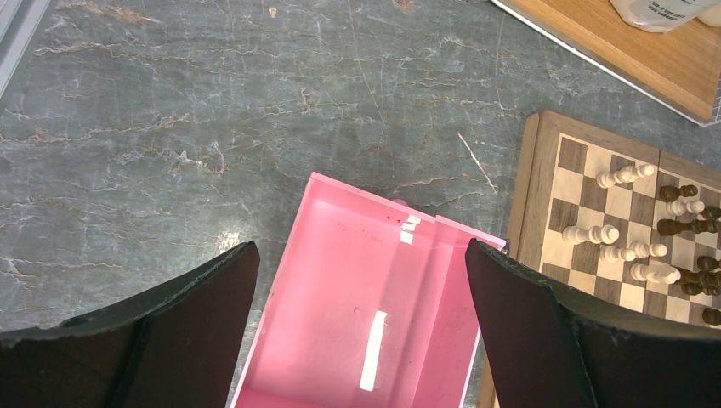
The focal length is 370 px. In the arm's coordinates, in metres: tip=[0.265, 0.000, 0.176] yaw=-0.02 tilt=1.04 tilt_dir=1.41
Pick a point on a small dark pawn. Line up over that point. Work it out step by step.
Small dark pawn: pixel (669, 193)
Going straight down, the gripper lands at: (318, 254)
Error right in the picture ≈ 0.353 m
Error up in the picture ≈ 0.061 m
Picture right, in the arm's axes = (cos(yaw), sin(yaw)) = (cos(-0.02), sin(-0.02)) = (1.000, -0.020)
Picture up, in the arm's axes = (-sin(yaw), cos(yaw)) = (0.020, 1.000)
Move = error right × picture right + error up × picture up = 0.353 × (1.000, -0.020) + 0.061 × (0.020, 1.000) = (0.354, 0.054) m
Goal = tip + move = (0.265, 0.000) + (0.354, 0.054) = (0.619, 0.054) m
Length of the move = √(0.354² + 0.054²) = 0.358 m
Lined up to begin with (within 0.02 m)? 0.358 ≥ 0.02, so no
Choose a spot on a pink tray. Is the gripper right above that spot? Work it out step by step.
Pink tray: pixel (366, 339)
Going straight down, the gripper lands at: (318, 254)
Error right in the picture ≈ 0.042 m
Error up in the picture ≈ -0.070 m
Picture right, in the arm's axes = (cos(yaw), sin(yaw)) = (cos(-0.02), sin(-0.02)) = (1.000, -0.020)
Picture up, in the arm's axes = (-sin(yaw), cos(yaw)) = (0.020, 1.000)
Move = error right × picture right + error up × picture up = 0.042 × (1.000, -0.020) + (-0.070) × (0.020, 1.000) = (0.041, -0.071) m
Goal = tip + move = (0.265, 0.000) + (0.041, -0.071) = (0.306, -0.071) m
Length of the move = √(0.041² + (-0.071)²) = 0.082 m
Lined up (within 0.02 m)? 0.082 ≥ 0.02, so no
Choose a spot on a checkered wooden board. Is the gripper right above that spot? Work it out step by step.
Checkered wooden board: pixel (624, 206)
Going straight down, the gripper lands at: (318, 254)
Error right in the picture ≈ 0.299 m
Error up in the picture ≈ 0.047 m
Picture right, in the arm's axes = (cos(yaw), sin(yaw)) = (cos(-0.02), sin(-0.02)) = (1.000, -0.020)
Picture up, in the arm's axes = (-sin(yaw), cos(yaw)) = (0.020, 1.000)
Move = error right × picture right + error up × picture up = 0.299 × (1.000, -0.020) + 0.047 × (0.020, 1.000) = (0.300, 0.041) m
Goal = tip + move = (0.265, 0.000) + (0.300, 0.041) = (0.565, 0.041) m
Length of the move = √(0.300² + 0.041²) = 0.303 m
Lined up (within 0.02 m)? 0.303 ≥ 0.02, so no
